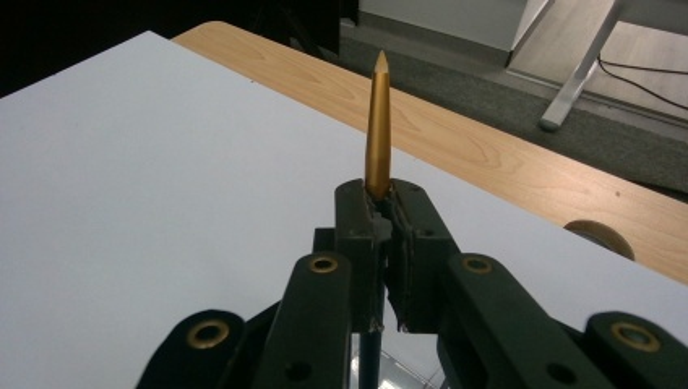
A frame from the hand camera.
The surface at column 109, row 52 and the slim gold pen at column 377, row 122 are 18.3 inches apart.
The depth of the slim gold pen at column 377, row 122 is 3.7 inches.
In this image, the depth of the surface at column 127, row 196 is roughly 11.1 inches.
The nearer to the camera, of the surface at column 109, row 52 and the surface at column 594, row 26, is the surface at column 109, row 52.
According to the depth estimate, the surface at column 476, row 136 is 13.6 inches from the camera.
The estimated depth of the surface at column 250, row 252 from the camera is 9.7 inches.
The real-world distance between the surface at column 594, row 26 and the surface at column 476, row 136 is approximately 74.2 inches.
